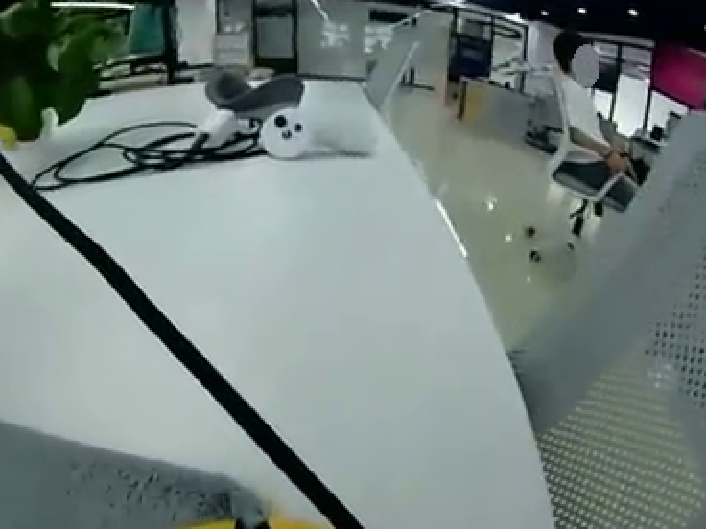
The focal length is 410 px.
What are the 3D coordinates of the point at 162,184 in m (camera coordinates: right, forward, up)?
(-0.185, 0.371, 0.086)

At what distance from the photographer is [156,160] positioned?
0.428m

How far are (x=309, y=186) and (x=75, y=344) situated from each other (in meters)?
0.262

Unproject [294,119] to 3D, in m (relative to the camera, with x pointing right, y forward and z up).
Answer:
(-0.062, 0.457, 0.172)

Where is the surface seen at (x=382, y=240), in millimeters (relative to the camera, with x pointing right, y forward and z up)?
(22, 298, 18)

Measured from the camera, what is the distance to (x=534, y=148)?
16.965 feet

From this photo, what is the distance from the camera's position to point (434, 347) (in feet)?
0.661

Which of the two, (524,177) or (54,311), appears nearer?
(54,311)

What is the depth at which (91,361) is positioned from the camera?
160mm

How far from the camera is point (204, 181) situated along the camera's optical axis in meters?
0.382

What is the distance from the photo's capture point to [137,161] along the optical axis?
426 millimetres

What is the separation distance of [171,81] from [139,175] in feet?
5.383

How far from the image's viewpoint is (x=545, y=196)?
3438 mm

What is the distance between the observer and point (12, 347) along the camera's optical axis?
0.514 feet

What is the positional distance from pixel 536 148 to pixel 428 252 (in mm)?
5848

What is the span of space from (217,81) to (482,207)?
8.443 feet

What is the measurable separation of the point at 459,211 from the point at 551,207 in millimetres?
1038

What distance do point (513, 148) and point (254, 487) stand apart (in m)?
5.515

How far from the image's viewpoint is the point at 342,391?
168mm

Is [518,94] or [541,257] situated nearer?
[541,257]

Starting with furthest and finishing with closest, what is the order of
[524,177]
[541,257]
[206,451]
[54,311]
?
1. [524,177]
2. [541,257]
3. [54,311]
4. [206,451]

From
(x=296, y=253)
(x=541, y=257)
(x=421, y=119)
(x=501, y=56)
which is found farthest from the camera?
(x=501, y=56)

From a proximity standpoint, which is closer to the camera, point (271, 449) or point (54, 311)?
point (271, 449)
